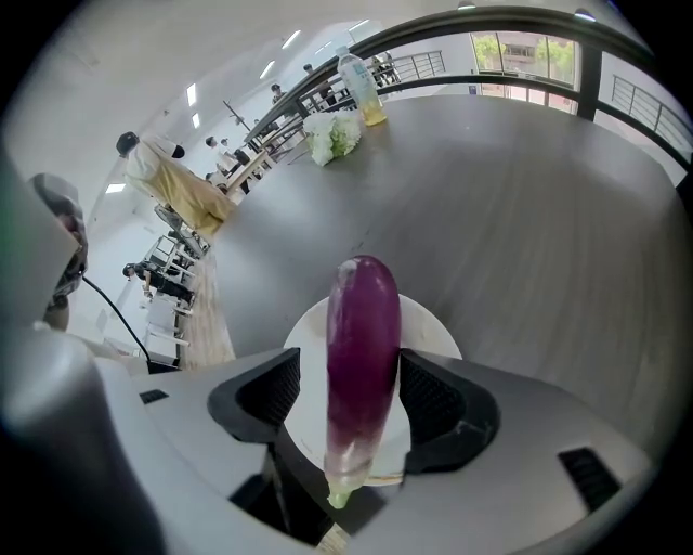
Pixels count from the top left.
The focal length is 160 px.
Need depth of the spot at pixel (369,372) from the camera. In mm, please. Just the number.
70
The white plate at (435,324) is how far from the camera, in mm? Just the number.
109
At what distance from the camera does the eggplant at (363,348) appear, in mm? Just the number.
70
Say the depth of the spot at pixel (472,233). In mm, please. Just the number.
129
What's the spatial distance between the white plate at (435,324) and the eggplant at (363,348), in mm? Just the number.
70
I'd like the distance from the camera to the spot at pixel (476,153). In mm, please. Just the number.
163
